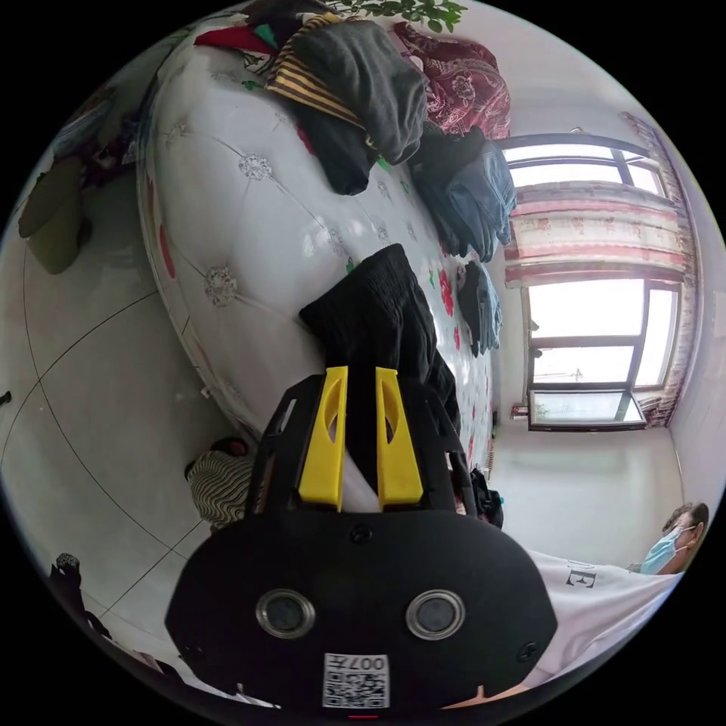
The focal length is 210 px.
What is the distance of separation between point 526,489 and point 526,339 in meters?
1.498

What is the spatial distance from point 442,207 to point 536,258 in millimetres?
1575

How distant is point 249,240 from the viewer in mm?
139

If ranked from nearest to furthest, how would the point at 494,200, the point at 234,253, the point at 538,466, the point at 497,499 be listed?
the point at 234,253
the point at 494,200
the point at 497,499
the point at 538,466

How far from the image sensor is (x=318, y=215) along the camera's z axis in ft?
0.656

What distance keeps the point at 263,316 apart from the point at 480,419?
1.382 m

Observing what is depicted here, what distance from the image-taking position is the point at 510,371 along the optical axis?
1949mm

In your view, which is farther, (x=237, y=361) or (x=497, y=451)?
(x=497, y=451)

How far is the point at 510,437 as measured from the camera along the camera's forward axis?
2097 mm

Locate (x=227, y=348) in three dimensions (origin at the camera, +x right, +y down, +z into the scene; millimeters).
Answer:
(-110, -17, 148)

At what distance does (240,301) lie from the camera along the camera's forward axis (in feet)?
0.464

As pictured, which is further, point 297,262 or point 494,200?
point 494,200

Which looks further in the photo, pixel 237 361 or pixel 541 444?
pixel 541 444

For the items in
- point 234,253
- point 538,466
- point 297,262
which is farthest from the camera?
point 538,466

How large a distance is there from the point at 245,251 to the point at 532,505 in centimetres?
251.1

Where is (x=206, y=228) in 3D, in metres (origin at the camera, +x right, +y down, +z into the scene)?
(-0.118, -0.104, 0.108)

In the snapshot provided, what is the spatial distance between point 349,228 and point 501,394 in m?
2.488

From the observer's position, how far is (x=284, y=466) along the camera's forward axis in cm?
6.8

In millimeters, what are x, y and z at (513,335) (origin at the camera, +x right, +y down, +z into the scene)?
(1445, -331, 1761)

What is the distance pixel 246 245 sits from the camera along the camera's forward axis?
13.8 centimetres

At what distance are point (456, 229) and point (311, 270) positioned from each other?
0.568 metres

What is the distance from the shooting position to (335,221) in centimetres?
22.3

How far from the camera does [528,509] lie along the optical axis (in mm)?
1379
